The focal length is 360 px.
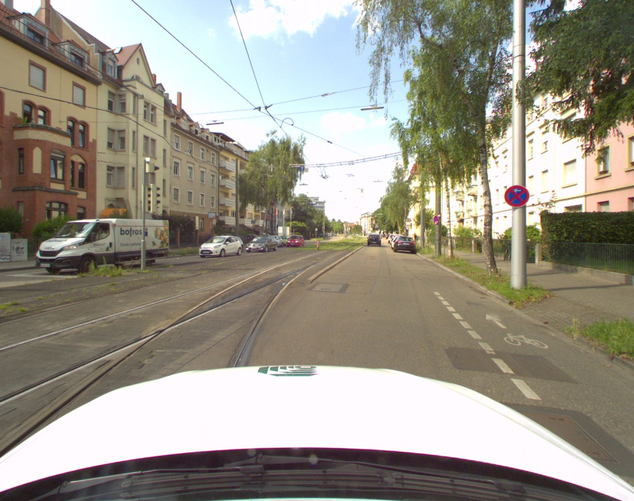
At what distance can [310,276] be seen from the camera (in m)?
12.4

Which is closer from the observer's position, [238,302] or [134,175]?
[238,302]

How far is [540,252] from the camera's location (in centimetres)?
1715

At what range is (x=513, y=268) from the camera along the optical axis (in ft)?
52.2

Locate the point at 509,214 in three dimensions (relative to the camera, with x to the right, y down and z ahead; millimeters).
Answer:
(19897, -3866, 39738)

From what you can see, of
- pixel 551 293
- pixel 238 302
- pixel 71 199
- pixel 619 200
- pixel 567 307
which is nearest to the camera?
pixel 238 302

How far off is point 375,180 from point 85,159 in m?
33.5

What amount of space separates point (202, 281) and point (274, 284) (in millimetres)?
2266

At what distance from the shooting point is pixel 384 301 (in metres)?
8.61

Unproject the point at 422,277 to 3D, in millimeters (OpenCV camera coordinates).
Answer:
(3649, 927, 13242)

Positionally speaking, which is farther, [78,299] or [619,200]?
[619,200]

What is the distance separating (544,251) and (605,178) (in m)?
10.3

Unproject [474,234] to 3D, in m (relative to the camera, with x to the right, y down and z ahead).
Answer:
(20.54, -2.29, 49.87)

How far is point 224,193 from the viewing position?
56.3 metres

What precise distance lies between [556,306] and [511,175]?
115 feet

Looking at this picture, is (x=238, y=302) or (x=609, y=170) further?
(x=609, y=170)

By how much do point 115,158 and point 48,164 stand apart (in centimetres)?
898

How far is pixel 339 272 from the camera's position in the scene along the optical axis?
14.1 m

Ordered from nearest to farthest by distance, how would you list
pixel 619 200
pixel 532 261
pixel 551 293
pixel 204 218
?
pixel 551 293 < pixel 532 261 < pixel 619 200 < pixel 204 218

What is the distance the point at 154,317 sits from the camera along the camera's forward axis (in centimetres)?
624

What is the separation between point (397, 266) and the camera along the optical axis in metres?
17.9

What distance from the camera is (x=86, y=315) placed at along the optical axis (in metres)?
6.20

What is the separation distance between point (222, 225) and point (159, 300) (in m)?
46.9
